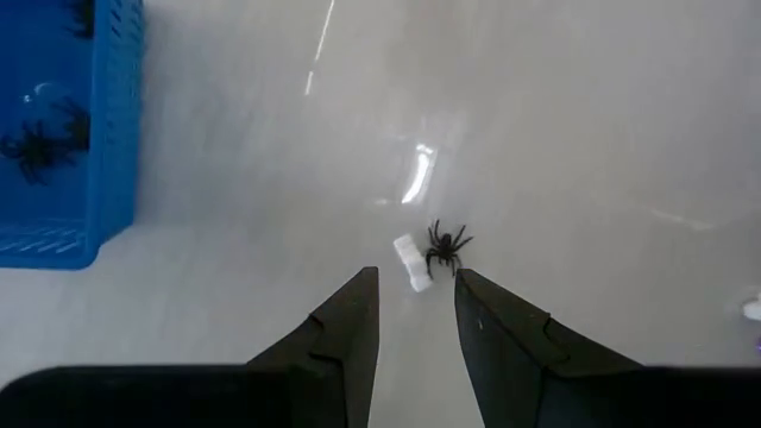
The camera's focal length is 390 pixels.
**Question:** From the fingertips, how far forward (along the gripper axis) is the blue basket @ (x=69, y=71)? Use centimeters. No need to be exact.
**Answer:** 12

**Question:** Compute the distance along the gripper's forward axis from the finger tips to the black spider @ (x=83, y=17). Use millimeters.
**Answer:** 127

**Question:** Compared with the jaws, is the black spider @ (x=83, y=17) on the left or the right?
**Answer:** left

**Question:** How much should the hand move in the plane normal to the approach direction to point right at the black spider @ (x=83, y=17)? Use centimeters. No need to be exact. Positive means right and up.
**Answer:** (-17, 9)

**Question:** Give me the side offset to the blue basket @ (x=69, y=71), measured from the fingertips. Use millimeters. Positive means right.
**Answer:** -176

